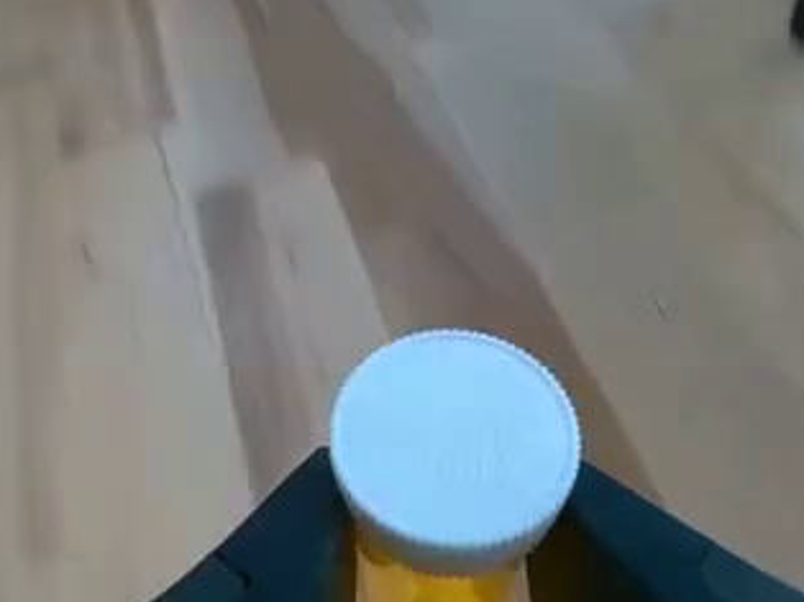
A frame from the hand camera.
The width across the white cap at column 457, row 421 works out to 2.5 centimetres.
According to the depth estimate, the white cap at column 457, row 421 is 8.6 centimetres from the camera.
